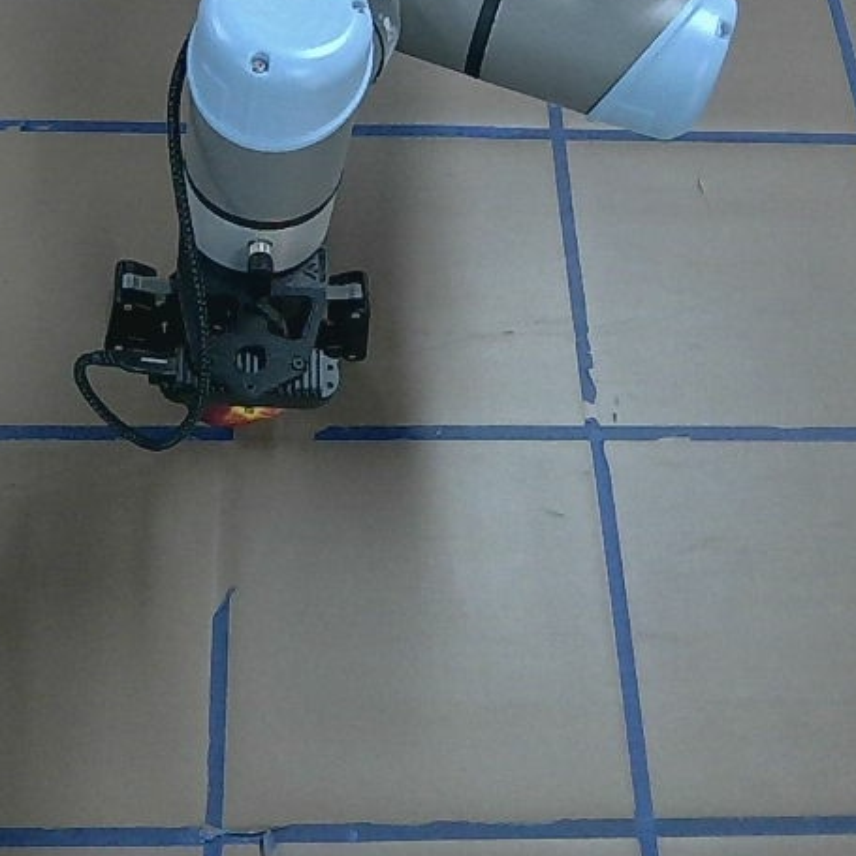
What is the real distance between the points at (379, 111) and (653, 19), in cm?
40.8
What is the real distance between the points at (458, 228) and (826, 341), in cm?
26.5
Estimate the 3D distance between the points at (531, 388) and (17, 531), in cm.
34.4
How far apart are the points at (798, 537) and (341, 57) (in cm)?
50.0
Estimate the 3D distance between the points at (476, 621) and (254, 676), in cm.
13.9
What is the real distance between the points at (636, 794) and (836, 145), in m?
0.498
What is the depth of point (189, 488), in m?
0.833
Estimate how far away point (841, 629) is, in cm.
80.7
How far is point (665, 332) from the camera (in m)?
0.906
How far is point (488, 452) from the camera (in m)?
0.859
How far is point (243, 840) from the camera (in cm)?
73.2
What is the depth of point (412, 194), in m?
0.948
